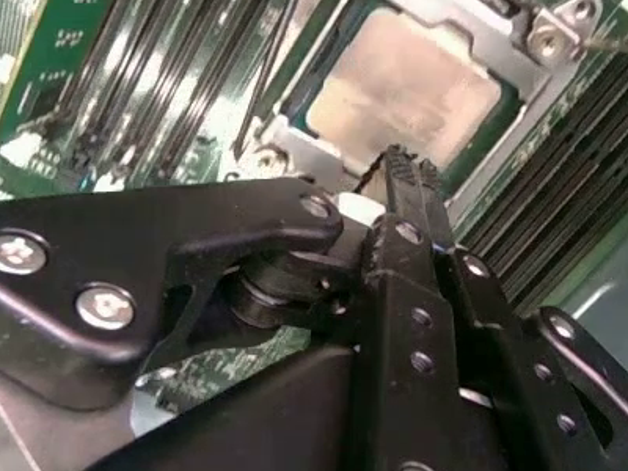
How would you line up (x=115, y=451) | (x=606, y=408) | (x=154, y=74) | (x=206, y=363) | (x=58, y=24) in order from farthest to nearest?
(x=206, y=363)
(x=154, y=74)
(x=58, y=24)
(x=606, y=408)
(x=115, y=451)

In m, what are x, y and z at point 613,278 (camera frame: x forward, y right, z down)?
(0.197, 0.098, 0.014)

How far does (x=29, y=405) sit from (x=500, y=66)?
13.9cm

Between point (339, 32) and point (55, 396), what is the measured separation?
12.3cm

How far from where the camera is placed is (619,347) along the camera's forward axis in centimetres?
18.4

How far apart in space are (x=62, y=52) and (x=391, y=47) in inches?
3.17

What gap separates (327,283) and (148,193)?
0.117 feet

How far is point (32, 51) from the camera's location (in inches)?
5.42

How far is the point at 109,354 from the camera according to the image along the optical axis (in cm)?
6.7

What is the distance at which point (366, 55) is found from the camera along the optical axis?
16.1cm

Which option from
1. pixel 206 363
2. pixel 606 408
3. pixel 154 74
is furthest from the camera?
pixel 206 363

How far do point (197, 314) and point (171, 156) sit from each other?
0.306 ft

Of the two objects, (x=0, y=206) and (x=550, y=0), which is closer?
(x=0, y=206)

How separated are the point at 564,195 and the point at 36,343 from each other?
16.4 cm

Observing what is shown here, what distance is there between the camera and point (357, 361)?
8.5 cm

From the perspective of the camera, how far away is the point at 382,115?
0.556ft

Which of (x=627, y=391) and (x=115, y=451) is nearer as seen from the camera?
(x=115, y=451)

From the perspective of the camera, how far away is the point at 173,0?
0.160 metres

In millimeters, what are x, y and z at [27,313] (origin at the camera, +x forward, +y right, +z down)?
(66, -29, 8)

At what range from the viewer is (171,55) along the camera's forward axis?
0.550 ft

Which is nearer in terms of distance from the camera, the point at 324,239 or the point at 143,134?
the point at 324,239

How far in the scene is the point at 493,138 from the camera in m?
0.177

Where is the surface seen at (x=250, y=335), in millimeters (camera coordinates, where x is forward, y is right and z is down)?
(109, -11, 17)
